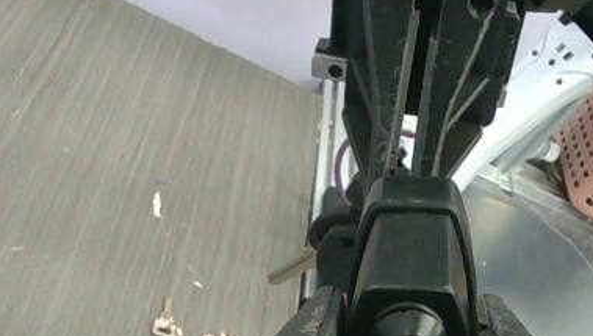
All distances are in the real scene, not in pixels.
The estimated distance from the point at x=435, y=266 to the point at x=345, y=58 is 16.2 cm.
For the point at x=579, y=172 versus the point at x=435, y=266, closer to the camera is the point at x=435, y=266.
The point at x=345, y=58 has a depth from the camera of 26.8 cm.
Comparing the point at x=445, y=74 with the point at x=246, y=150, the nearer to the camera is the point at x=445, y=74.
